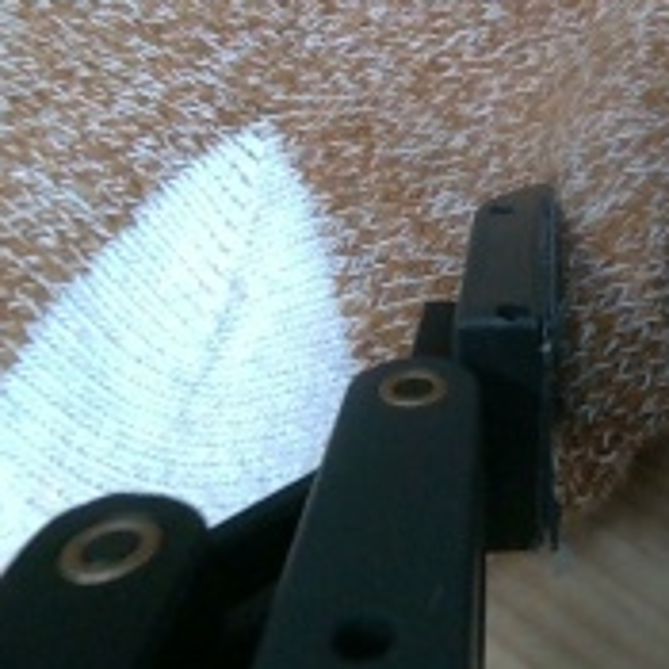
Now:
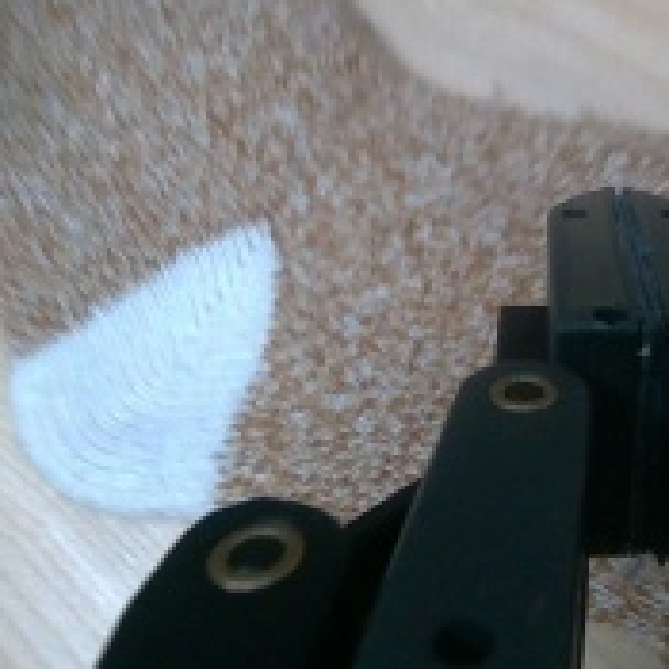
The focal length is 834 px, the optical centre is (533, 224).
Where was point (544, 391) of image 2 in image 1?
on the gripper
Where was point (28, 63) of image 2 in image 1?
out of view
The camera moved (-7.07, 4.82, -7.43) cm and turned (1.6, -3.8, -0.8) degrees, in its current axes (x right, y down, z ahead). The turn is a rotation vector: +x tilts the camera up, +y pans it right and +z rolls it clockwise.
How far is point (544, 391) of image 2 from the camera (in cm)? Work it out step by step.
In image 1: it moves with the camera, so can't triangulate
Estimated depth ~ 7.3 cm
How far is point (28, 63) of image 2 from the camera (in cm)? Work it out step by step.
In image 1: out of view, so can't triangulate
Estimated depth ~ 21.2 cm
